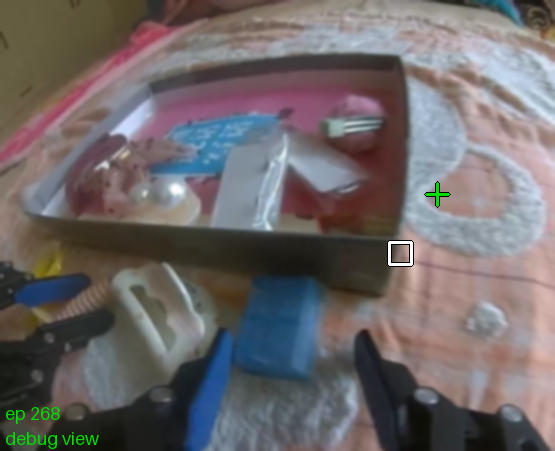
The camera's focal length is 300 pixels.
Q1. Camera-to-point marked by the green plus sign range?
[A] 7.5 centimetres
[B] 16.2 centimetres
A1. B

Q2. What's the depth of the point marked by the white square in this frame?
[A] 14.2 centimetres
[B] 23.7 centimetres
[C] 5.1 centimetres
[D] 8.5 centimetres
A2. A

